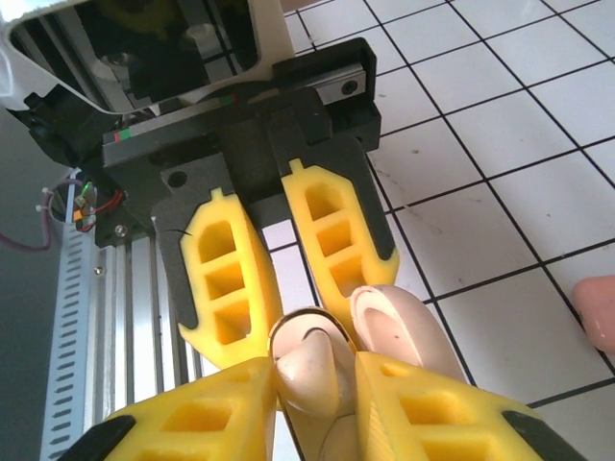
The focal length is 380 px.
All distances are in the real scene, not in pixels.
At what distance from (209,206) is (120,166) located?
34 millimetres

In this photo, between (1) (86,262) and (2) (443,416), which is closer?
(2) (443,416)

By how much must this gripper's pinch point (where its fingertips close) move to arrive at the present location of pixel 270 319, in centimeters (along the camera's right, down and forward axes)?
(-1.3, -1.0, 1.5)

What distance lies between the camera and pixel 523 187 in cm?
37.1

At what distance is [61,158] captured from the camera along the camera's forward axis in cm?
38.3

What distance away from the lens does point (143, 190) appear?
0.13 metres

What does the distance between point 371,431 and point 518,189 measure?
366 mm

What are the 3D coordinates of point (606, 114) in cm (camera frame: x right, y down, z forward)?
(31.4, -12.6, 39.4)

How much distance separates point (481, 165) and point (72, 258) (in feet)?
1.52

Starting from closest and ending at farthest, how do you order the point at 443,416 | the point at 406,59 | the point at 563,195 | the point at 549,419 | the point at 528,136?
the point at 443,416, the point at 549,419, the point at 563,195, the point at 528,136, the point at 406,59

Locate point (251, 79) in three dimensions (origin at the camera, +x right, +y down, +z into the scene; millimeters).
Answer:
(-19, -52, 127)

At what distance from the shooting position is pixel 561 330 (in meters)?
0.30

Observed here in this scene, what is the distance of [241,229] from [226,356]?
0.04 meters

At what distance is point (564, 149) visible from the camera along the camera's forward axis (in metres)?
0.38

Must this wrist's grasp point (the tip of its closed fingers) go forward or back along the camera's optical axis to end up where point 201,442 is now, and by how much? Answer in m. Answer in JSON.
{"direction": "back", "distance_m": 0.036}

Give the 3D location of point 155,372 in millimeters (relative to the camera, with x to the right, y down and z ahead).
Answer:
(-140, 127, 348)

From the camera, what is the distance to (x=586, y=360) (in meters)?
0.29

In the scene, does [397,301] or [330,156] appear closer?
[397,301]

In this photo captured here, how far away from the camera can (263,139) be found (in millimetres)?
122

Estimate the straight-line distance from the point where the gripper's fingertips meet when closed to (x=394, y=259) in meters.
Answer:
0.04

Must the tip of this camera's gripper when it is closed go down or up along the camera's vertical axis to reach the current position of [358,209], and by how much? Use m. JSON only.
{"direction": "up", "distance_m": 0.041}

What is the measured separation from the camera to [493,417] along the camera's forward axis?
0.06 metres

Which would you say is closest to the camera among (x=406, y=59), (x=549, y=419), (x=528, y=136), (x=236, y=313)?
(x=236, y=313)

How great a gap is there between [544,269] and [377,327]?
30.1 cm

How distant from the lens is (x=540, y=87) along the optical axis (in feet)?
1.40

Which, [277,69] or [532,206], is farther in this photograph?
[532,206]

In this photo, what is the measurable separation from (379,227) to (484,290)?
0.866 feet
